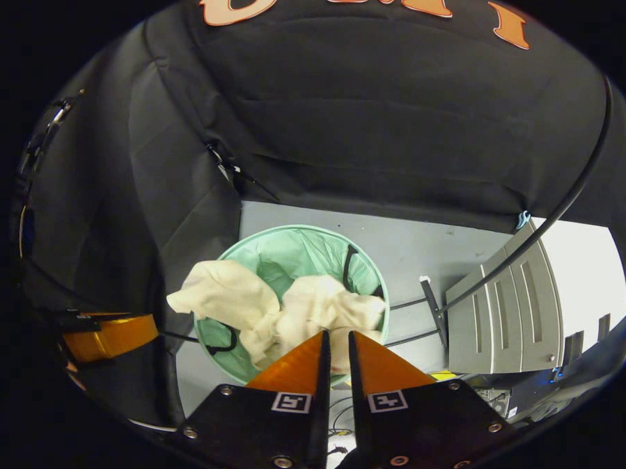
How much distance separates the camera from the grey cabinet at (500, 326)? 34.8cm
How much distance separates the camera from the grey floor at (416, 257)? 89.8cm
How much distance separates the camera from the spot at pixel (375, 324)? 31.6cm
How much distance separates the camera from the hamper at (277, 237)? 52.4cm
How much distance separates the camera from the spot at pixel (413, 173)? 79.0cm
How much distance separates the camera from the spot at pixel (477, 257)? 85.4cm
